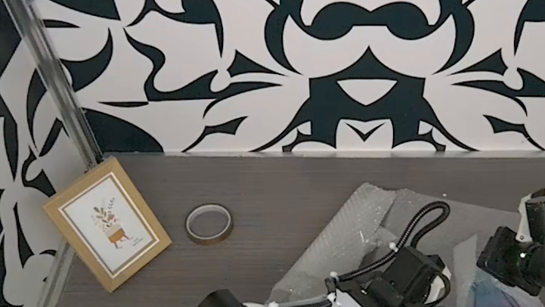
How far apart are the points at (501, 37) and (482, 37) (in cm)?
3.6
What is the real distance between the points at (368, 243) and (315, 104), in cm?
33.0
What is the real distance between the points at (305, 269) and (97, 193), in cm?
37.4
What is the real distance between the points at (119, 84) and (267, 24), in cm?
33.0
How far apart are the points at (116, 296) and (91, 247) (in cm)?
9.6
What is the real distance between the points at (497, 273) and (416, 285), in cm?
13.3
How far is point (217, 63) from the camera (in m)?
1.092
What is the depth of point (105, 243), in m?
0.994
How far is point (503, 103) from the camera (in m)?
1.175
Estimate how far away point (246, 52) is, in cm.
108.2
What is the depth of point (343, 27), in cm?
104.2
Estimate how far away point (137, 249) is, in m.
1.033
